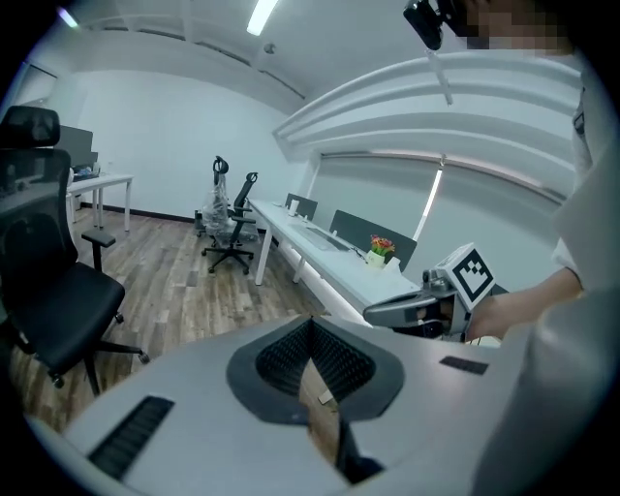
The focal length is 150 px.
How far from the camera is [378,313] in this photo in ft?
0.626

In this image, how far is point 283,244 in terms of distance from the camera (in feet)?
8.695

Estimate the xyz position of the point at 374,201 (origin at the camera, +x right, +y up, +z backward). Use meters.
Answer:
(0.681, 0.453, -1.433)

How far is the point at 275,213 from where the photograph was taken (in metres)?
1.529

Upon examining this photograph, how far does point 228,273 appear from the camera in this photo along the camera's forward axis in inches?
58.31

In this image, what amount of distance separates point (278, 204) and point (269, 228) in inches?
42.23

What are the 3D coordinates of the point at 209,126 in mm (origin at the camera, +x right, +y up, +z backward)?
(-1644, 1963, -1740)

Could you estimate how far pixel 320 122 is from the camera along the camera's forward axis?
175.9 centimetres

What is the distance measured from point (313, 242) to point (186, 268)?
1372mm

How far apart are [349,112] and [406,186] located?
110.0 cm

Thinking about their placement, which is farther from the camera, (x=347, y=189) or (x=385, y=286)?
(x=347, y=189)

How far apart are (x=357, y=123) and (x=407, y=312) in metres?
1.870

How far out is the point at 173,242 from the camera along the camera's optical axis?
153.4 centimetres

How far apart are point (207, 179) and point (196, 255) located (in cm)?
143.1

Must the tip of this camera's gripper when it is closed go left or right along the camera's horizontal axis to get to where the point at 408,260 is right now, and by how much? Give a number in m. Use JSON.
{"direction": "right", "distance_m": 0.639}

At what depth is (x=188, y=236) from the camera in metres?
1.817

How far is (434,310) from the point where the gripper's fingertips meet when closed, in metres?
0.170

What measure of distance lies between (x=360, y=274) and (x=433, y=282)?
0.510 m

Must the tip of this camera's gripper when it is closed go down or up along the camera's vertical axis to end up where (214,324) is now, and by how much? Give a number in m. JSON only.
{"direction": "down", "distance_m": 0.524}

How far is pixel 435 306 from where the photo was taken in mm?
152

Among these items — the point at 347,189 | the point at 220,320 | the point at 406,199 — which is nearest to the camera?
the point at 220,320

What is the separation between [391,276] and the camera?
808 mm

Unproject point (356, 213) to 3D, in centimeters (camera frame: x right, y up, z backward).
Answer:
(53.8, 35.7, -159.8)

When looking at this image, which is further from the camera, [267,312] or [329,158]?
[329,158]

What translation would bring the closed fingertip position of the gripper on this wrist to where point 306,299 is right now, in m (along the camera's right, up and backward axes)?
(-0.039, -0.554, -1.453)

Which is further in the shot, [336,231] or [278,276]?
[278,276]

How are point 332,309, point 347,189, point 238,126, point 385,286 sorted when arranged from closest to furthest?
point 385,286, point 332,309, point 347,189, point 238,126
